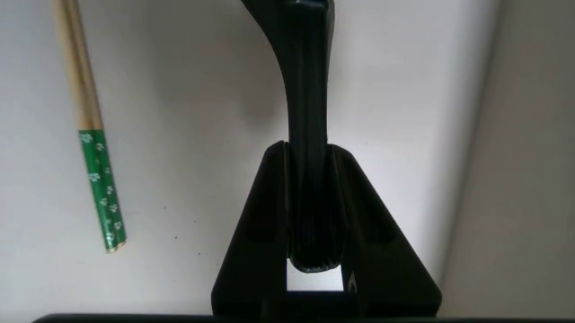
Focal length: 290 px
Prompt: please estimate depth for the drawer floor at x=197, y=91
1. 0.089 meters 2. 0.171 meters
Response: 2.

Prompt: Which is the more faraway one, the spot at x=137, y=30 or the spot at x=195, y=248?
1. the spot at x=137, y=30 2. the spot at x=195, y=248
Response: 2.

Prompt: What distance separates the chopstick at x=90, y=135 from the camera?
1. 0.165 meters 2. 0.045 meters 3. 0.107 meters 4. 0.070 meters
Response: 1.

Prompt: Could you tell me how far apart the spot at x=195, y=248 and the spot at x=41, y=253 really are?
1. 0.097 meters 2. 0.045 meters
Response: 1.

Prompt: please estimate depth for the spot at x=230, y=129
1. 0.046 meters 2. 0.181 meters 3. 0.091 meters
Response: 2.

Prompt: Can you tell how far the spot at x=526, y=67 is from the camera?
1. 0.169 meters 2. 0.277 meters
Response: 1.

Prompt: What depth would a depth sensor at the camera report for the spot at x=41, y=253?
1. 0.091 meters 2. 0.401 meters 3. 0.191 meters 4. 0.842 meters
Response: 3.

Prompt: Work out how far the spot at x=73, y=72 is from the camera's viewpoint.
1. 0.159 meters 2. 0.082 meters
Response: 1.

